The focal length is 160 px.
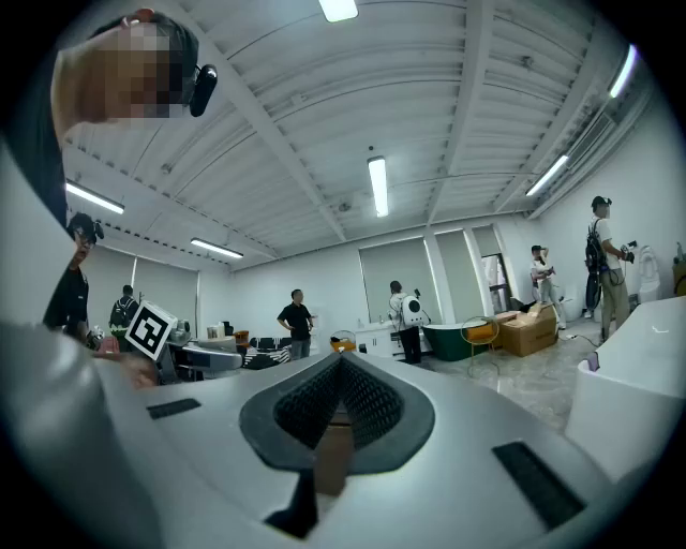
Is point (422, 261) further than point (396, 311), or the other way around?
point (422, 261)

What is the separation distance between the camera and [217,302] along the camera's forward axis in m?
4.144

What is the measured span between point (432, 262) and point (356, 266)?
175.6cm

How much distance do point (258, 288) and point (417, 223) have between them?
449.7 centimetres

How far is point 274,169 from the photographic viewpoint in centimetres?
177.8

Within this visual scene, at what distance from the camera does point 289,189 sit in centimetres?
217.1

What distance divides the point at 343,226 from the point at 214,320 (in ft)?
14.787

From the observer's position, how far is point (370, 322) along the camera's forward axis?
11.654 feet

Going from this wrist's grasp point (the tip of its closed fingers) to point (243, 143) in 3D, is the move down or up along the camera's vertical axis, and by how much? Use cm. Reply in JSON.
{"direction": "up", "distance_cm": 145.4}

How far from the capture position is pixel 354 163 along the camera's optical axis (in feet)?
6.115

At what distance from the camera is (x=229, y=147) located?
1284 millimetres

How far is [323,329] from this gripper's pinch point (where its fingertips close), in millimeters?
3832

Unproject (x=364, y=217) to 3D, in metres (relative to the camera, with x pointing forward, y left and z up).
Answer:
(3.228, -0.490, 1.166)

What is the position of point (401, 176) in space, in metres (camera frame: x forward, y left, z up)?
(2.146, -0.907, 1.465)

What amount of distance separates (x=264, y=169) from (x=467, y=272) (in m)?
4.285

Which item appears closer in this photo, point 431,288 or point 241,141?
point 241,141

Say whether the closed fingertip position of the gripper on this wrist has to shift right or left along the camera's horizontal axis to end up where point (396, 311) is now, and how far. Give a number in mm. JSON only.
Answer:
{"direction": "right", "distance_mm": 871}

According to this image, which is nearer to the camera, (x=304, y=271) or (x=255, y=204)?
(x=255, y=204)

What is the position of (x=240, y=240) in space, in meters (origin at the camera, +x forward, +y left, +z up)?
(3.082, 2.141, 0.693)

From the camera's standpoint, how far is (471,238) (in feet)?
10.288

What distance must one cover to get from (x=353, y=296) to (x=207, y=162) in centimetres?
352.7

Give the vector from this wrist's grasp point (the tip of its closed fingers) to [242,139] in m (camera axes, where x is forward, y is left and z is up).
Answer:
(1.149, 1.033, 1.462)

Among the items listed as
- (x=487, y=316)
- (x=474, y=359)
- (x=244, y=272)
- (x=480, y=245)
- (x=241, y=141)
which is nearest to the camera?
(x=241, y=141)

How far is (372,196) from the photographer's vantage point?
222.8 cm

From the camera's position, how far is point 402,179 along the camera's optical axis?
7.263 ft

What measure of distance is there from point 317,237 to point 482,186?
3714 mm

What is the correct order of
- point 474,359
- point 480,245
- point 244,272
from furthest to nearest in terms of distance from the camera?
point 244,272 → point 480,245 → point 474,359
